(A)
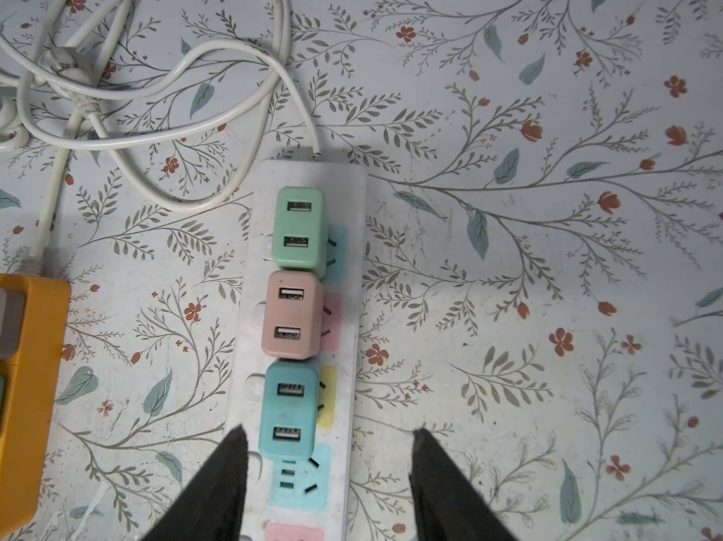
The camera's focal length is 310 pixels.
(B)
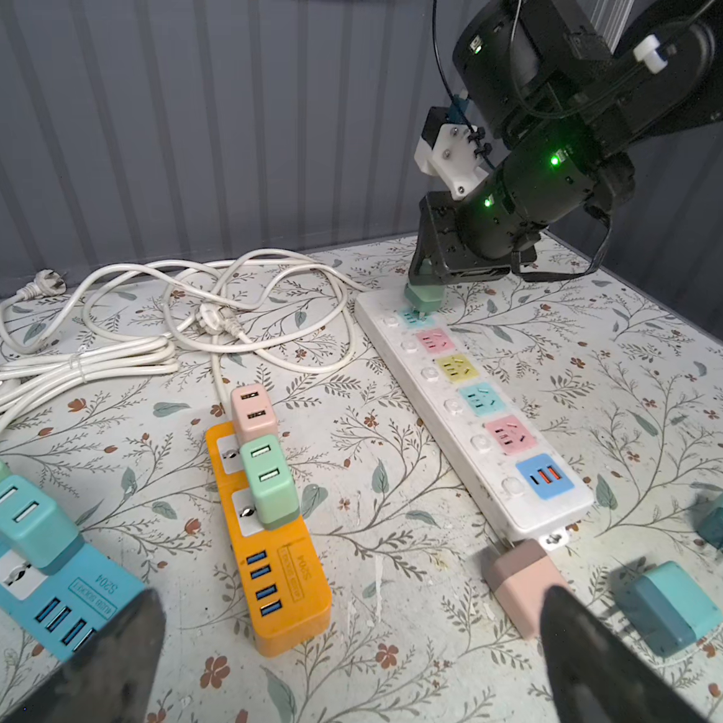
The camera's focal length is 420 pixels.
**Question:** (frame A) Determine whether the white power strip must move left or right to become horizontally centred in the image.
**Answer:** Right

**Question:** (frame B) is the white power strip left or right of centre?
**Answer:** Right

